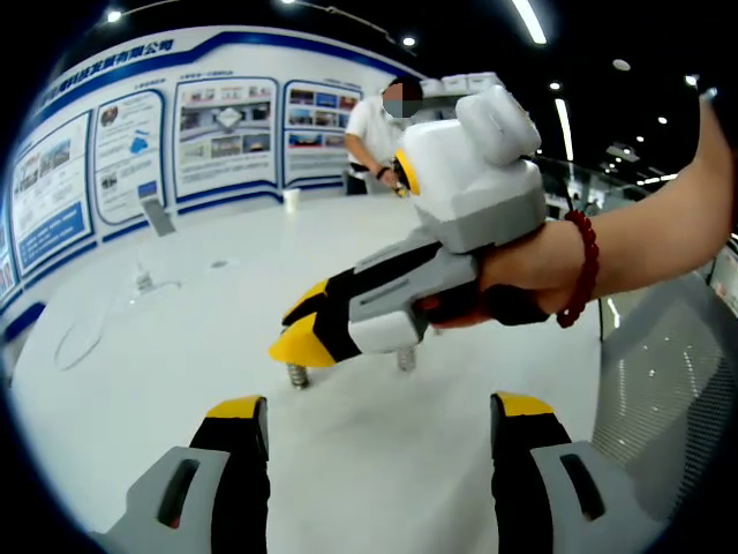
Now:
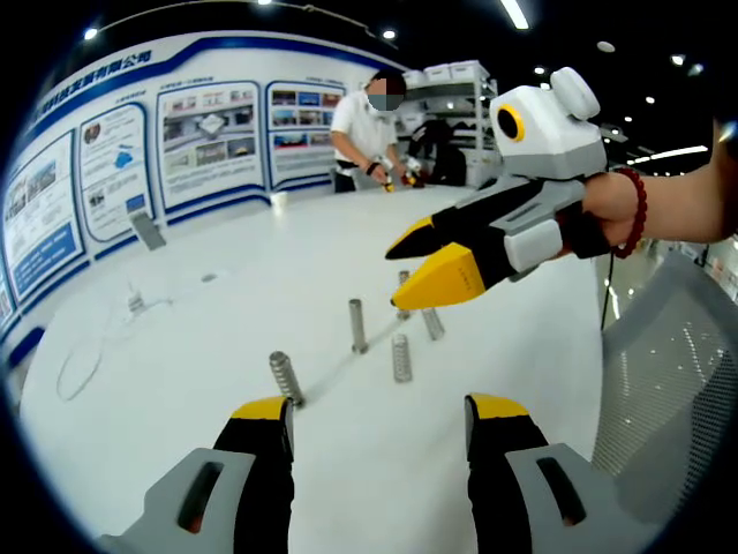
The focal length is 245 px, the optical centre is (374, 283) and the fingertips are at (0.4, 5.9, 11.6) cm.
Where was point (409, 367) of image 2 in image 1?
[413, 357]
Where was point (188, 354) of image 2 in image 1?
[190, 336]
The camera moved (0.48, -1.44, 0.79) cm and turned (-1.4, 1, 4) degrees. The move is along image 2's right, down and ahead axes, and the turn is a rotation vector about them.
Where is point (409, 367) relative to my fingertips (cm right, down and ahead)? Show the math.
In image 1: (413, 357)
Lens distortion: small
With the camera's turn undone = (413, 357) rotated by (1.4, -1, -4) degrees = (413, 348)
Shift in y = 348 − 367 = -19 px
Pixels from centre = 348 − 283 = 65 px
Depth = (focal length × move down − pixels from centre × move ahead) / shift = (245 × (-1.44) − 65 × 0.79) / (-19) = (-352.8 − 51.35) / (-19) = -404.15 / (-19) = 21.3 cm
Right of the camera ≈ 3.2 cm
Down from the camera ≈ 7.7 cm
Offset = (right, down, depth) − fingertips = (3.2, 7.7, 21.3) − (0.4, 5.9, 11.6) = (2.8, 1.8, 9.7) cm
Is that point where the fingertips would close? no
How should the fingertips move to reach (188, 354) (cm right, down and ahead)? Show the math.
In image 1: (190, 336)
Lens distortion: too large to triangulate
Depth ≈ 22.3 cm
Right of the camera ≈ -22.5 cm
Down from the camera ≈ 8.7 cm
Offset = (right, down, depth) − fingertips = (-22.5, 8.7, 22.3) − (0.4, 5.9, 11.6) = (-22.9, 2.8, 10.7) cm
Is that point where the fingertips would close? no
